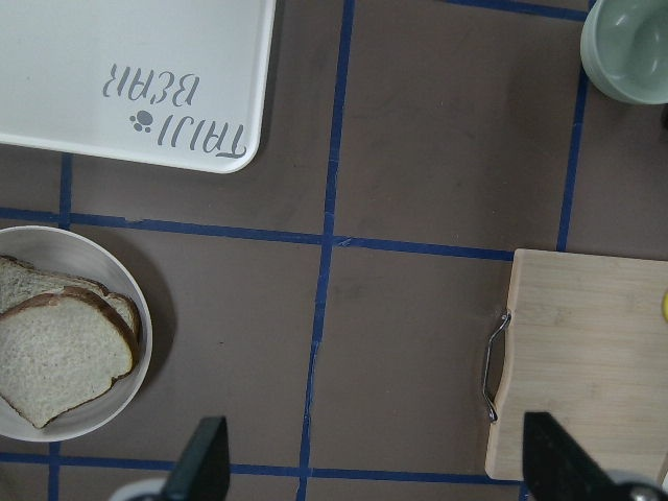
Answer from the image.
| the plate at column 54, row 249 lateral offset | 274 mm left. |
| the plate at column 54, row 249 camera distance | 446 mm. |
